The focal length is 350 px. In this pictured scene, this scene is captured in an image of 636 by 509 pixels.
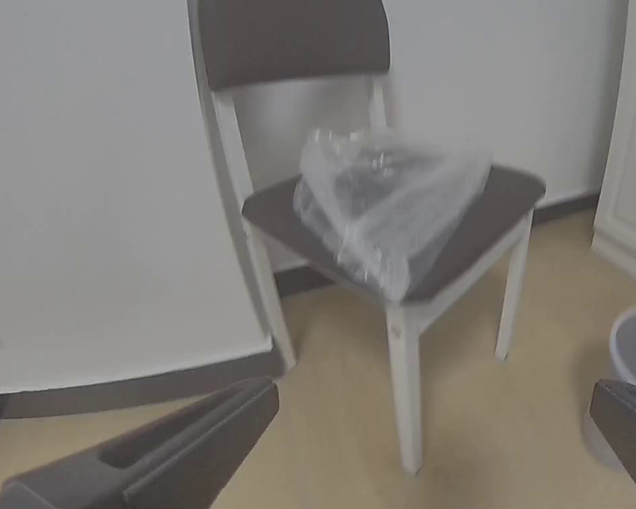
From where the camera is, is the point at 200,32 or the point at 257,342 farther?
the point at 257,342

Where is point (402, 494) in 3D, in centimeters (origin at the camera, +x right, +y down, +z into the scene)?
(11.9, 42.2, 53.4)

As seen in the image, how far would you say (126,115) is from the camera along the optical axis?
1.623 feet

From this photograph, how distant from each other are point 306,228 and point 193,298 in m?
0.347

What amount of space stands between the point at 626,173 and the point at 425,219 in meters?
0.859

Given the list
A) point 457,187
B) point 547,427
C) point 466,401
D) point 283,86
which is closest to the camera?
point 457,187

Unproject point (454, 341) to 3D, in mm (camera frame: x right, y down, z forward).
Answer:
(319, 219, 789)

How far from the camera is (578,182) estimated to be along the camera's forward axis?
1044 millimetres

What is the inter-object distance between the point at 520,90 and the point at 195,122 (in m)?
0.887

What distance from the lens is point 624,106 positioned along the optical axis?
0.662 m

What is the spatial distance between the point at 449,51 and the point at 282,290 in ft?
2.668

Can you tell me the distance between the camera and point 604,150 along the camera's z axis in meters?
0.986

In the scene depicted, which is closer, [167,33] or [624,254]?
[167,33]

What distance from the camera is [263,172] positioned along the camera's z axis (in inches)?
33.38

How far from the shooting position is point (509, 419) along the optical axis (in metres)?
0.586

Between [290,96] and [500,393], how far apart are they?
808mm

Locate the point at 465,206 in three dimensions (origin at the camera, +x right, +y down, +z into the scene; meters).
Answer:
(0.193, -0.062, 0.428)

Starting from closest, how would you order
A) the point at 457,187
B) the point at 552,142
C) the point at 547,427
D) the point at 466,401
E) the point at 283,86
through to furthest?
the point at 457,187, the point at 547,427, the point at 466,401, the point at 283,86, the point at 552,142

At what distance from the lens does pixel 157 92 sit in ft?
1.593

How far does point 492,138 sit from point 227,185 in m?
0.771

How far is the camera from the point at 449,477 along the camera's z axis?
0.535 meters

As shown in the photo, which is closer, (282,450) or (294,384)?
(282,450)

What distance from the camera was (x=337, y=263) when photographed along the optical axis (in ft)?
1.200
